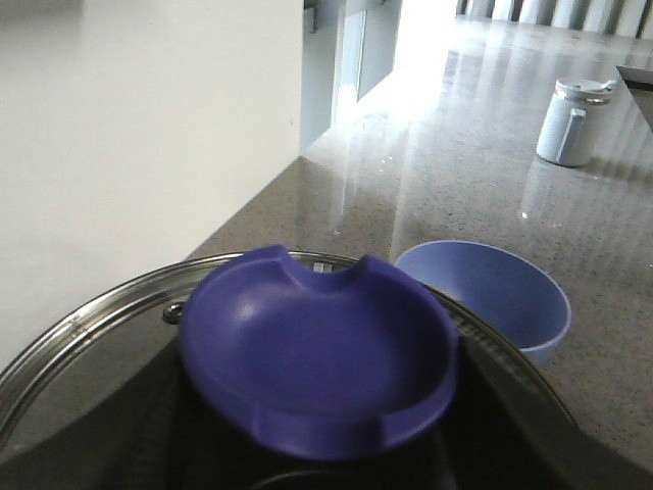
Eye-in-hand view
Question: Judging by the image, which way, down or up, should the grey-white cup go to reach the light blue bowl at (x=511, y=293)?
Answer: Down

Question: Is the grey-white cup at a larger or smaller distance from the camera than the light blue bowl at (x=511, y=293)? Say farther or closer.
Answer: Farther

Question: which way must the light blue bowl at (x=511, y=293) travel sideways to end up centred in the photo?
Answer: Left

